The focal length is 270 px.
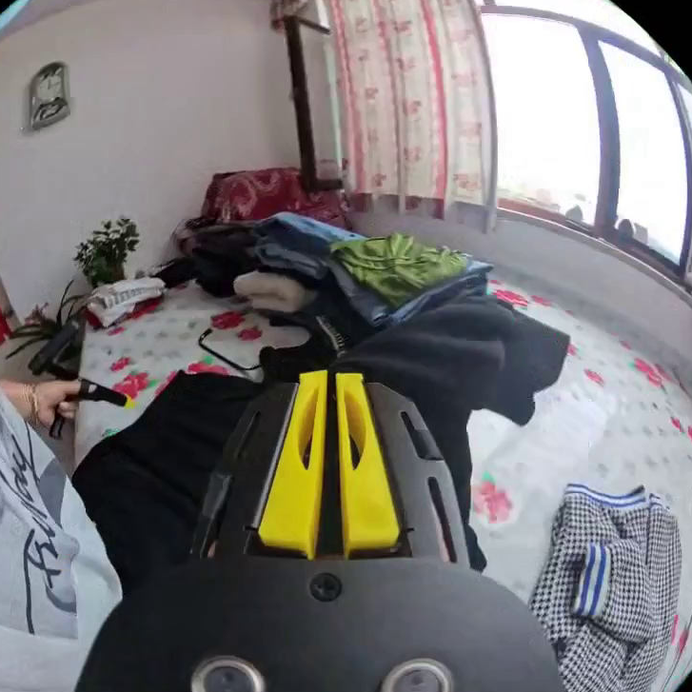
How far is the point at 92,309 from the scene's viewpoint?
945 millimetres

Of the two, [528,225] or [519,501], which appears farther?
[528,225]

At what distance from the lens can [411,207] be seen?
183.5 centimetres

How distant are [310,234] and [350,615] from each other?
844mm

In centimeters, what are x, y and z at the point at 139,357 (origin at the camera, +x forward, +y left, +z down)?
(77.7, 73.4, 2.2)

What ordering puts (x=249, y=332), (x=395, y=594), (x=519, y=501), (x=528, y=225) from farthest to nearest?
(x=528, y=225) → (x=249, y=332) → (x=519, y=501) → (x=395, y=594)

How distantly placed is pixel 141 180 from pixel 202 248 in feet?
3.768

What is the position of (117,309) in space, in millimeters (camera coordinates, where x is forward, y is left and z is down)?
(984, 1076, -210)

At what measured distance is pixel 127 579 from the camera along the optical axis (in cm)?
21.7

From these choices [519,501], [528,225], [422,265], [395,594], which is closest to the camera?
[395,594]

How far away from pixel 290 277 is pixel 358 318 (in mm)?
361

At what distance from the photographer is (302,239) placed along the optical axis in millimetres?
802

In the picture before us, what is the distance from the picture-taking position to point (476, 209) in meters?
1.571

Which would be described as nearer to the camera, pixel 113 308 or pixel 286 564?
pixel 286 564

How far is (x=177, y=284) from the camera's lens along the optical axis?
144.5 cm

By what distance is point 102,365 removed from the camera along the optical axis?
0.735m

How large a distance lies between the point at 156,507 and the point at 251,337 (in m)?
0.634

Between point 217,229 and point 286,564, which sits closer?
point 286,564

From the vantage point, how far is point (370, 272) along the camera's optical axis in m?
0.658

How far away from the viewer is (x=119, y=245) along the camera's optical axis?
1.212m

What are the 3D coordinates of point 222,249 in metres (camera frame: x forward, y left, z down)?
(1.062, 0.527, -0.435)

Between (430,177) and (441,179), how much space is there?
0.252ft

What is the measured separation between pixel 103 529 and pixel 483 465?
760mm
